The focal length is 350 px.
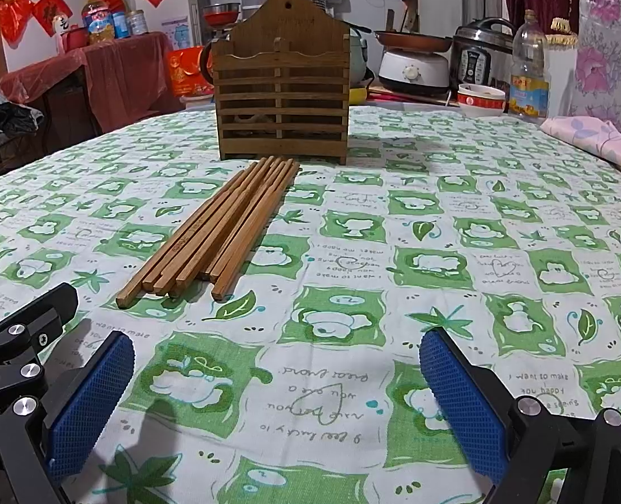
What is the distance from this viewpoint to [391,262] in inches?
7.63

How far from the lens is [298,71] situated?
0.314 metres

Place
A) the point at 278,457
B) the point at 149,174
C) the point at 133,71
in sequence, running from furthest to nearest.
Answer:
the point at 133,71 > the point at 149,174 > the point at 278,457

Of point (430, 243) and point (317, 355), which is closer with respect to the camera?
point (317, 355)

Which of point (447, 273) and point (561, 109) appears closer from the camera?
point (447, 273)

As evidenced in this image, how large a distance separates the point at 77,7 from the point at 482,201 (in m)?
3.216

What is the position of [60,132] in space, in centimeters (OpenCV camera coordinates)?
(-150.8, -72.0, 161.1)

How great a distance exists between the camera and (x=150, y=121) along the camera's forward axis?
2.122 feet

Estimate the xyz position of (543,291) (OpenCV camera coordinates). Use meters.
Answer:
(0.133, 0.024, 0.164)

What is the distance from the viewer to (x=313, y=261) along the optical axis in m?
0.195

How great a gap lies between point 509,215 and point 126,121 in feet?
6.704

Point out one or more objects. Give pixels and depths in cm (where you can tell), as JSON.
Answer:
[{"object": "oil bottle", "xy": [528, 72], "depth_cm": 63.3}, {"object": "chopsticks", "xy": [221, 229], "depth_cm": 20.6}, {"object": "bowl", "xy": [480, 98], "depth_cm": 64.4}, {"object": "holder", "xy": [283, 100], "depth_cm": 33.0}, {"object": "pink cloth", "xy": [615, 151]}]

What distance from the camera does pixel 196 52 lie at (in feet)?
6.035

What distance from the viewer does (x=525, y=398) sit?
6.9 cm

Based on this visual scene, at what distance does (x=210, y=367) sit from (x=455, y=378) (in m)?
0.088

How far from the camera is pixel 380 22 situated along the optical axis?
2.072m

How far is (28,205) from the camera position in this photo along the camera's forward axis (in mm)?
262
